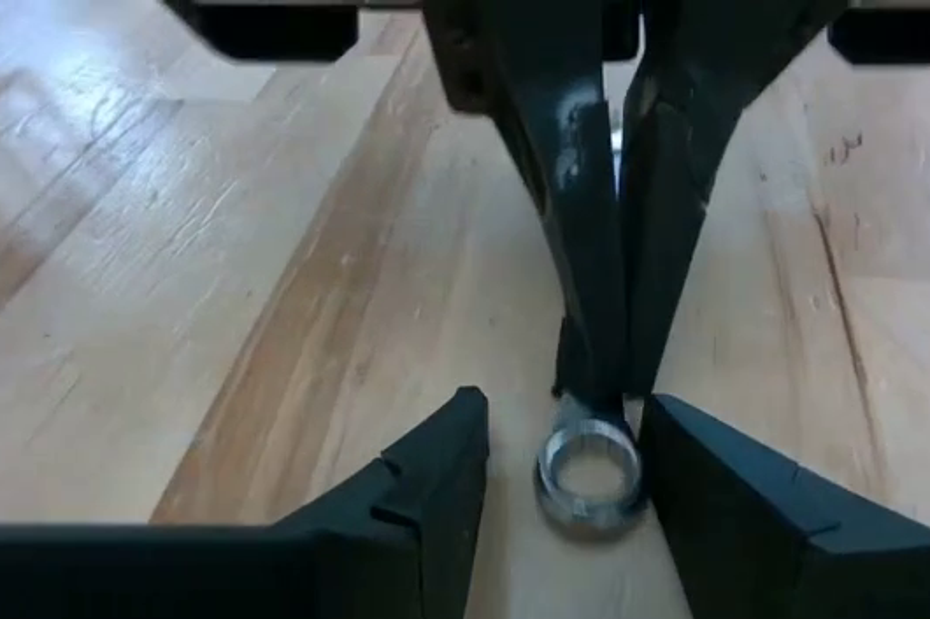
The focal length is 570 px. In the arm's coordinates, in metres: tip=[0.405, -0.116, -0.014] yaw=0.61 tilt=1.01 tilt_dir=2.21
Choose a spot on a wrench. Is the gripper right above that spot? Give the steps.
Wrench: at (588, 481)
Going straight down, the gripper lands at: (568, 420)
Gap right in the image ~ 0.003 m
Gap up in the image ~ -0.010 m
Image right, in the arm's axes = (cos(yaw), sin(yaw)) = (cos(0.61), sin(0.61)) = (0.820, 0.573)
Image up, in the arm's axes = (-sin(yaw), cos(yaw)) = (-0.573, 0.820)
Move = gap right * image right + gap up * image up = 0.003 * (0.820, 0.573) + (-0.010) * (-0.573, 0.820) = (0.008, -0.006) m
New position = tip + move = (0.405, -0.116) + (0.008, -0.006) = (0.413, -0.122) m
Distance to move = sqrt(0.008**2 + (-0.006)**2) = 0.010 m
Lined up (within 0.02 m)? 0.010 < 0.02, so yes
